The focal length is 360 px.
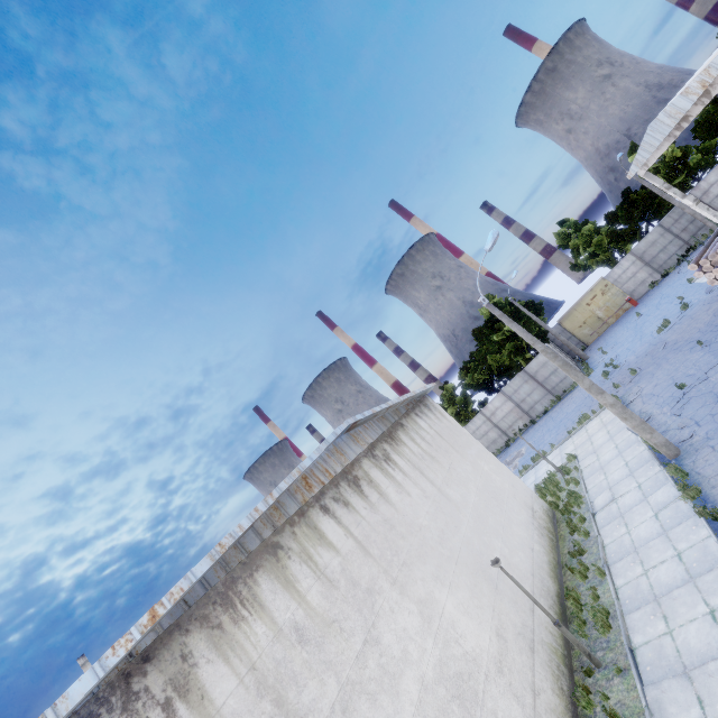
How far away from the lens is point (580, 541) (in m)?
13.6

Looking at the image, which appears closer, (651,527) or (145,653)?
(145,653)

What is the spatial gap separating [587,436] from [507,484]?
759cm

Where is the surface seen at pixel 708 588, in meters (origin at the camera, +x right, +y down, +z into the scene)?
(8.14, 5.34, 8.36)

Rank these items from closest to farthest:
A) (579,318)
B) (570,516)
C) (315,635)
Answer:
(315,635) → (570,516) → (579,318)

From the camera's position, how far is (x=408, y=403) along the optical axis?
1641 centimetres

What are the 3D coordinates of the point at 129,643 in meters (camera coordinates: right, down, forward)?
(-2.91, 3.61, 4.55)

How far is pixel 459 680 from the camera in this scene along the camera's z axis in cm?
747

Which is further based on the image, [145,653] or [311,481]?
[311,481]

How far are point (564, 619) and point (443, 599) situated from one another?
5.19 metres

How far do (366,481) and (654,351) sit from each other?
21.2m

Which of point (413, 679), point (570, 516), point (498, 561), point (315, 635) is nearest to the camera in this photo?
point (315, 635)

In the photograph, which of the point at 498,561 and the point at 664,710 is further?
the point at 498,561

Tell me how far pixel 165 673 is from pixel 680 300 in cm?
3299

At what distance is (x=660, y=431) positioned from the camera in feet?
48.6

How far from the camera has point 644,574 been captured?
10078mm

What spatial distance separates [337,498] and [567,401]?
25580 mm

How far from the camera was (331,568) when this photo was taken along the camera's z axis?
7723 millimetres

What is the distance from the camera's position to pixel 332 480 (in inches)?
384

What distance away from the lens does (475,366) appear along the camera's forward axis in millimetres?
36938

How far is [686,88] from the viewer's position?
45.3 ft

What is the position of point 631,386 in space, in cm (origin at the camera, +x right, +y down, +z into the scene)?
(1561, 158, 2059)

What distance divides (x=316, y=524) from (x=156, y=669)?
388 centimetres
